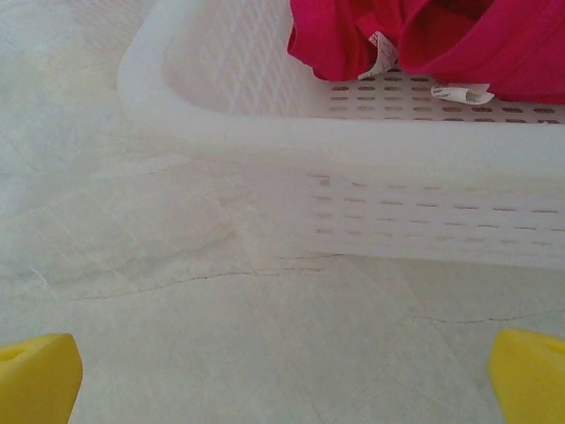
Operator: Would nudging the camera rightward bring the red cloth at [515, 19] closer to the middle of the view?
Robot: yes
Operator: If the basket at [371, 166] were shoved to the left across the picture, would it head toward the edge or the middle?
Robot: the middle
